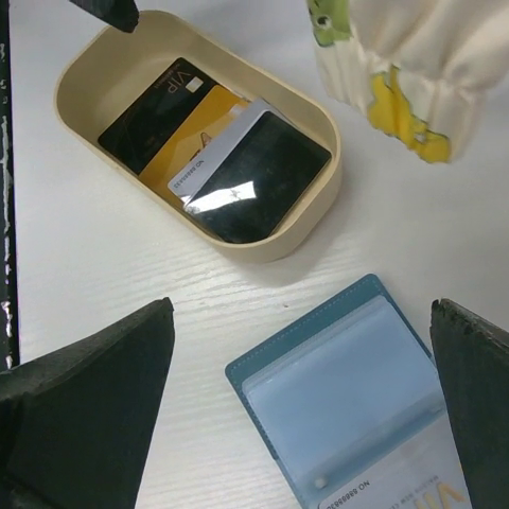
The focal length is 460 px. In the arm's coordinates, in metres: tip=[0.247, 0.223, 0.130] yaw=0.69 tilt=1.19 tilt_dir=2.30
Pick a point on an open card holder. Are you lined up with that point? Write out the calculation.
Open card holder: at (347, 393)
Where the gripper would land if lowered vertically: (322, 346)
Offset right in the image: about 0.013 m
Offset up in the image: about -0.025 m
Image right, in the arm's axes = (cos(yaw), sin(yaw)) = (cos(0.69), sin(0.69)) = (0.771, 0.637)
Image up, in the arm's axes = (-sin(yaw), cos(yaw)) = (-0.637, 0.771)
Move = offset right * image right + offset up * image up = 0.013 * (0.771, 0.637) + (-0.025) * (-0.637, 0.771) = (0.026, -0.011) m
Target = tip + move = (0.247, 0.223) + (0.026, -0.011) = (0.273, 0.212) m
Length of the move = sqrt(0.026^2 + (-0.011)^2) = 0.028 m
Lined up (within 0.02 m)? 0.028 >= 0.02, so no
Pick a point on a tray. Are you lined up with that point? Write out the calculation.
Tray: at (282, 249)
Where the gripper would land if lowered vertically: (322, 346)
Offset right in the image: about -0.022 m
Offset up in the image: about 0.055 m
Image right, in the arm's axes = (cos(yaw), sin(yaw)) = (cos(0.69), sin(0.69)) = (0.771, 0.637)
Image up, in the arm's axes = (-sin(yaw), cos(yaw)) = (-0.637, 0.771)
Move = offset right * image right + offset up * image up = -0.022 * (0.771, 0.637) + 0.055 * (-0.637, 0.771) = (-0.052, 0.028) m
Target = tip + move = (0.247, 0.223) + (-0.052, 0.028) = (0.195, 0.251) m
Length of the move = sqrt((-0.052)^2 + 0.028^2) = 0.059 m
Lined up (within 0.02 m)? 0.059 >= 0.02, so no
